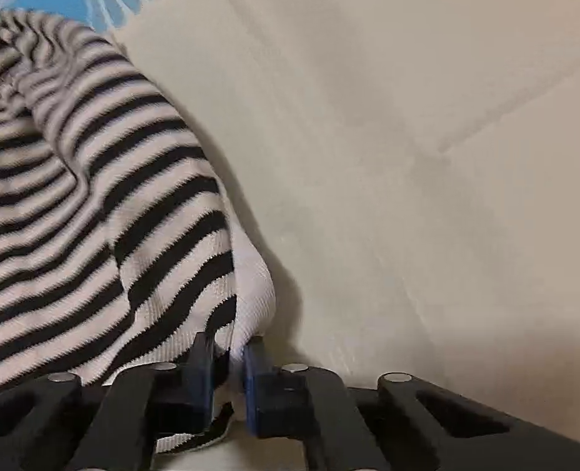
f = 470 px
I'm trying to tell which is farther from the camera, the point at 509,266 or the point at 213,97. the point at 213,97
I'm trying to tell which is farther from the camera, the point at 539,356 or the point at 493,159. the point at 493,159
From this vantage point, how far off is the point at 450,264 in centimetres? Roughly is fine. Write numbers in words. eighteen centimetres
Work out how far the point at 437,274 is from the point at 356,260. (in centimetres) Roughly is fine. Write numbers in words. three centimetres
